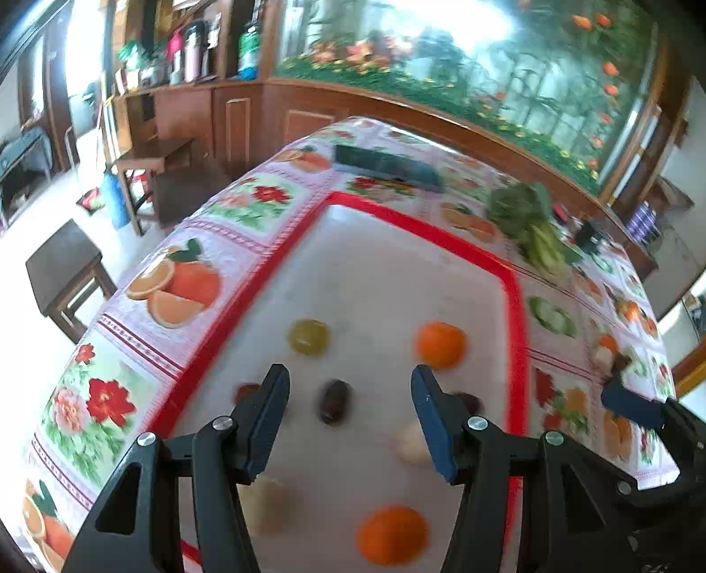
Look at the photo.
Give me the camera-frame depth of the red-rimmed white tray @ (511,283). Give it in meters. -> Maybe 0.237 meters.
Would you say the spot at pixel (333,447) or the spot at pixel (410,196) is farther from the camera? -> The spot at pixel (410,196).
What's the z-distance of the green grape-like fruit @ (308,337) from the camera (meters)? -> The depth is 0.167 meters.
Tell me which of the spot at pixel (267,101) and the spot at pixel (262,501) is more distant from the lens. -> The spot at pixel (267,101).
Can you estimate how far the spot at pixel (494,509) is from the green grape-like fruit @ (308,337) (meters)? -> Roughly 0.142 meters.
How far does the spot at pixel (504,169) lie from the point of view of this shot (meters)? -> Estimated at 1.039 meters.
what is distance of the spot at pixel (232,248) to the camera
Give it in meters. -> 0.215 meters, roughly.
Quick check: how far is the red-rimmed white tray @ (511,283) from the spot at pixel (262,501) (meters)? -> approx 0.269 meters
